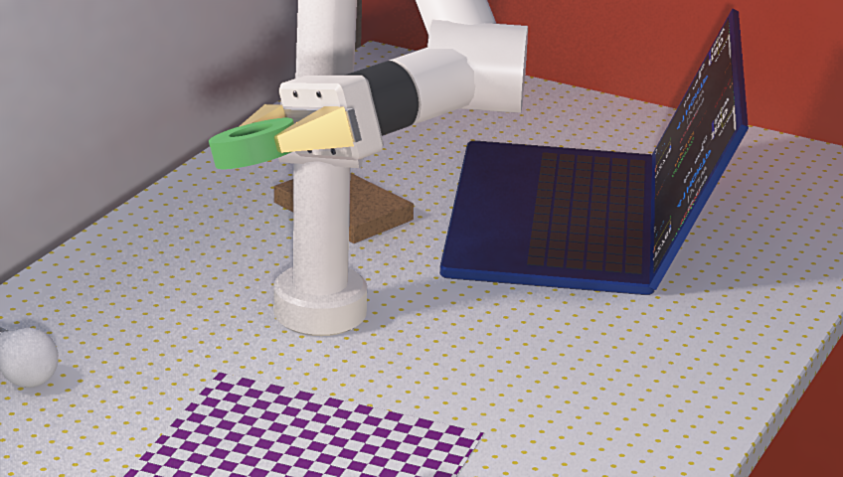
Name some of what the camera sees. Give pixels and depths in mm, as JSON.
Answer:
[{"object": "laptop", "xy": [598, 195], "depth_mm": 2100}]

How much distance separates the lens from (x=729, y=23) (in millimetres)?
2097

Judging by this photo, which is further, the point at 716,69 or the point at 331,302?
the point at 716,69

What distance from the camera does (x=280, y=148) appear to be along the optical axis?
138.9 cm

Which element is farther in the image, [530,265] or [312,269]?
[530,265]

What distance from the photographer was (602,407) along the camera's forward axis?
5.745 feet

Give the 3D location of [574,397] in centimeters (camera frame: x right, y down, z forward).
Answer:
(13.4, 14.0, 176.4)

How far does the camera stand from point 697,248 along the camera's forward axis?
2.03 meters

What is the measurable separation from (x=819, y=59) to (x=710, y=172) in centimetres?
41.9

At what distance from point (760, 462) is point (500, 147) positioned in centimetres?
57.5

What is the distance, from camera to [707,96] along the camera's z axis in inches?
80.40

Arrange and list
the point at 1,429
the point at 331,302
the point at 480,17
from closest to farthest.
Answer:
the point at 480,17, the point at 1,429, the point at 331,302

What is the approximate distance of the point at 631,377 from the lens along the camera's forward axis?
1799 mm

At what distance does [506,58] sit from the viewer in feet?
4.86

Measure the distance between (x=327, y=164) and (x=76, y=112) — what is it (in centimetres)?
43.6

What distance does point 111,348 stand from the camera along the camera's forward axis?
181.2cm

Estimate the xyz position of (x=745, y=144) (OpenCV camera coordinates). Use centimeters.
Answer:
(36.3, -10.5, 226.0)

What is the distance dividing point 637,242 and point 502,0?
49.5cm
